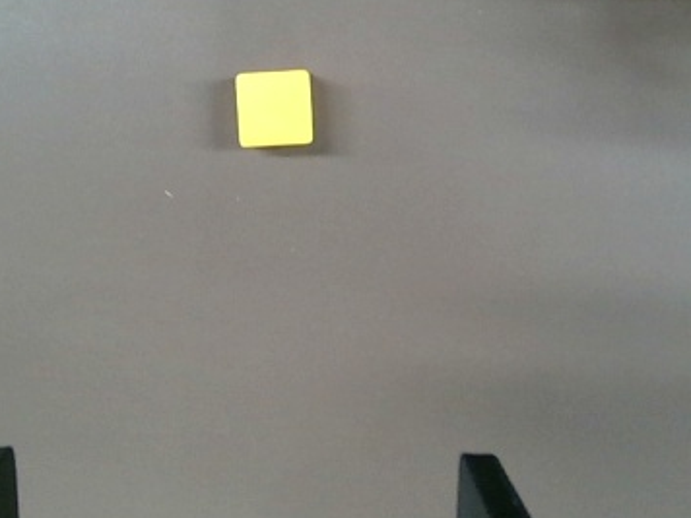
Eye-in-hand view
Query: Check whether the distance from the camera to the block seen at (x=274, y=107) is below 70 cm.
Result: yes
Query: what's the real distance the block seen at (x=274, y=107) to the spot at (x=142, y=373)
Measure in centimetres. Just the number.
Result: 23.8
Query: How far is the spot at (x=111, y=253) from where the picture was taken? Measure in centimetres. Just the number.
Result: 56.4
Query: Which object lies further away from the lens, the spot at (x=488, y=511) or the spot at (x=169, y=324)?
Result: spot at (x=169, y=324)
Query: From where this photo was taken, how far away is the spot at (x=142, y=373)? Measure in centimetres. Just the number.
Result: 58.5
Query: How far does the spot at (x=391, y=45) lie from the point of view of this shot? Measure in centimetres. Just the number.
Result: 53.9
